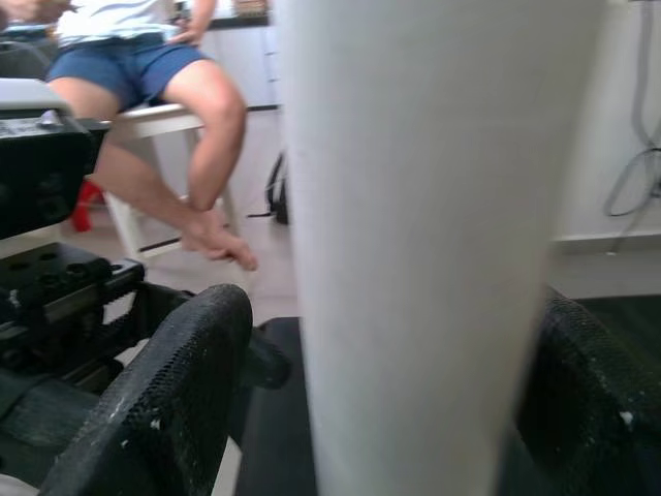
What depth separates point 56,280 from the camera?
14.7 centimetres

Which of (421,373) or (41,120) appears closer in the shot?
(421,373)

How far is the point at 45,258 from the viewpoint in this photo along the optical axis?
0.500 ft

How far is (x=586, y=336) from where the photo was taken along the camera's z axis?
0.222 feet

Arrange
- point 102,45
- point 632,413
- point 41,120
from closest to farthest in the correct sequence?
point 632,413, point 41,120, point 102,45

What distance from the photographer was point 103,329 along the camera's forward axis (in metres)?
0.17

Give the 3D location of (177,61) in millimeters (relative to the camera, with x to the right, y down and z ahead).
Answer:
(-356, -426, 921)

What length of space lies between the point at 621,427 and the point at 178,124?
102.8 centimetres

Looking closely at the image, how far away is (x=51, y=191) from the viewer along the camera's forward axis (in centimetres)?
14.2

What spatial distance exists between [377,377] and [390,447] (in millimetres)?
17

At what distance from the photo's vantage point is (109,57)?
89.9 centimetres

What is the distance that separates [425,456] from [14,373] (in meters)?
0.13

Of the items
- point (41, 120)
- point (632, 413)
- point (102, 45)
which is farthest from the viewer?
point (102, 45)

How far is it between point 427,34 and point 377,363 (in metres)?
0.05

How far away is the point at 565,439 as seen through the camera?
0.220 feet

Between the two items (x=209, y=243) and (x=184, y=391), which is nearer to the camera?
(x=184, y=391)

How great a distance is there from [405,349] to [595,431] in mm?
30

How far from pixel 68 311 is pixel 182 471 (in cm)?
11.4

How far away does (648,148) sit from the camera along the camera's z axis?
3.443ft

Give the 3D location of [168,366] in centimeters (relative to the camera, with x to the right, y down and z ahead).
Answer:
(-2.6, 1.8, 6.4)

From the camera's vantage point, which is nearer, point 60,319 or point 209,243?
point 60,319

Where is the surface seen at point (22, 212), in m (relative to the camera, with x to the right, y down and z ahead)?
(-0.105, -0.013, 0.137)

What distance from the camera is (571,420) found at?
6.6 cm
